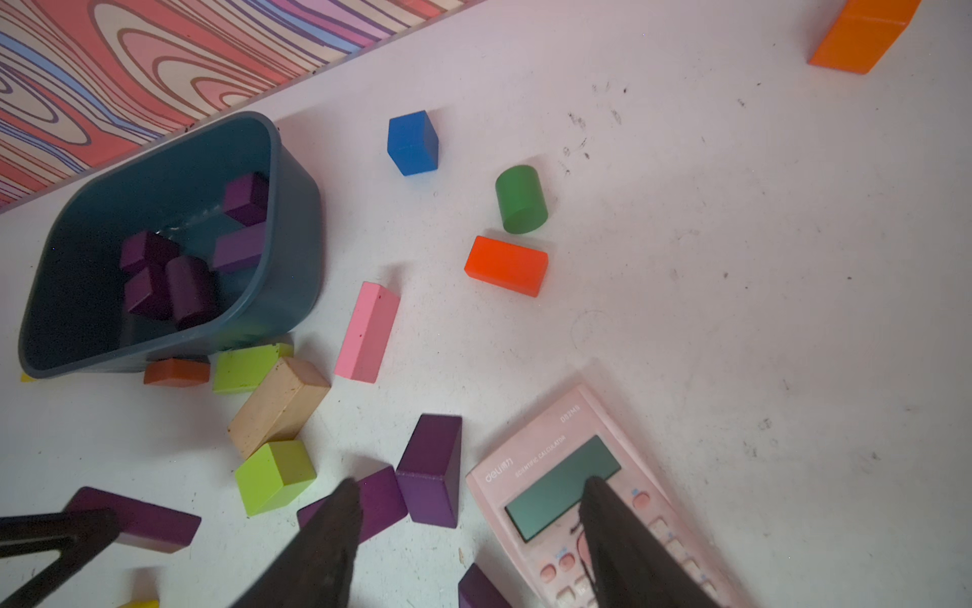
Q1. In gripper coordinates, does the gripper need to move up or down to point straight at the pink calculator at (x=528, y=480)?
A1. down

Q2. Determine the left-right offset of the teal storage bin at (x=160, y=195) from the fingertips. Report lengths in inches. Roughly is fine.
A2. 12 inches to the left

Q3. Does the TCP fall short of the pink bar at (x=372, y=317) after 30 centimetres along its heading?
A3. no

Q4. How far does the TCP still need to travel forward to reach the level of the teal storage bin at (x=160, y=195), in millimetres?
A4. approx. 263 millimetres

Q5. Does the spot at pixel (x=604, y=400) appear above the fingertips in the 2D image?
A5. yes

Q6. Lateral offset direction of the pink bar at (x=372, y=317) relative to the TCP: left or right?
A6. left

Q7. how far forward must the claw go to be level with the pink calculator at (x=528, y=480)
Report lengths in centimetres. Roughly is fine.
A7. approx. 6 centimetres

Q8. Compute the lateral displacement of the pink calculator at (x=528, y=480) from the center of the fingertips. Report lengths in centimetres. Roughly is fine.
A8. 3 centimetres to the right

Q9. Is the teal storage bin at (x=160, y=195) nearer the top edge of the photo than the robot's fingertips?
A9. yes

